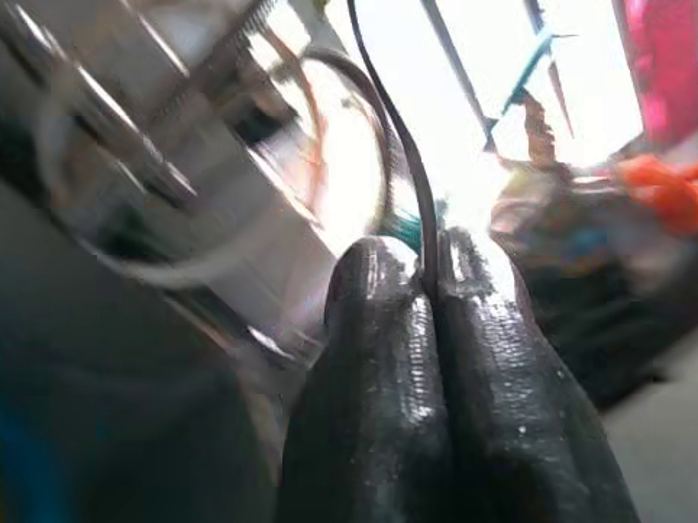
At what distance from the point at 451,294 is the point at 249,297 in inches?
20.70

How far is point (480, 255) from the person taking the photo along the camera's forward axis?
0.085 metres

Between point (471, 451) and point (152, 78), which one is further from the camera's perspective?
point (152, 78)

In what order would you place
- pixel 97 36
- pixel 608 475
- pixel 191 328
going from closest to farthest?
pixel 608 475 → pixel 97 36 → pixel 191 328

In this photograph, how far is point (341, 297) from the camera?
0.077 m

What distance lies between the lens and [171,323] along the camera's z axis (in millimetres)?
536

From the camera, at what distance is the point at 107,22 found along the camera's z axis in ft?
1.398

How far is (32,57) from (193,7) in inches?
4.99

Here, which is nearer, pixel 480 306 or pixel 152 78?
pixel 480 306

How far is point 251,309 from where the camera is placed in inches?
23.38

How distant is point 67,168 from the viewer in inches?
16.72

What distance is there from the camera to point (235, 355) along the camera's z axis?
0.563m

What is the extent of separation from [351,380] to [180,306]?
1.630 feet

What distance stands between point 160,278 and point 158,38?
198mm

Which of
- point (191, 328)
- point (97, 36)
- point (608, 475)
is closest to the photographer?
point (608, 475)

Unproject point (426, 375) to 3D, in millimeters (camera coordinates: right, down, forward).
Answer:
(9, 13, 64)

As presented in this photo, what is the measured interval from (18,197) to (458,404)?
1.412 feet

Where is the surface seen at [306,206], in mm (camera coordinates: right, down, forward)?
(-41, -54, 556)

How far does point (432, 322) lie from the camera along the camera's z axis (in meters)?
0.075

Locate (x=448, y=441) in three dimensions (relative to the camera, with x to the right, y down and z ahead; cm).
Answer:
(1.1, 1.9, 6.2)

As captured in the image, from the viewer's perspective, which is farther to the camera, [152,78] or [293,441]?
[152,78]

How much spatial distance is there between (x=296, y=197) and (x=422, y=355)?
49.3 centimetres

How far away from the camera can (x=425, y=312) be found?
0.074 metres
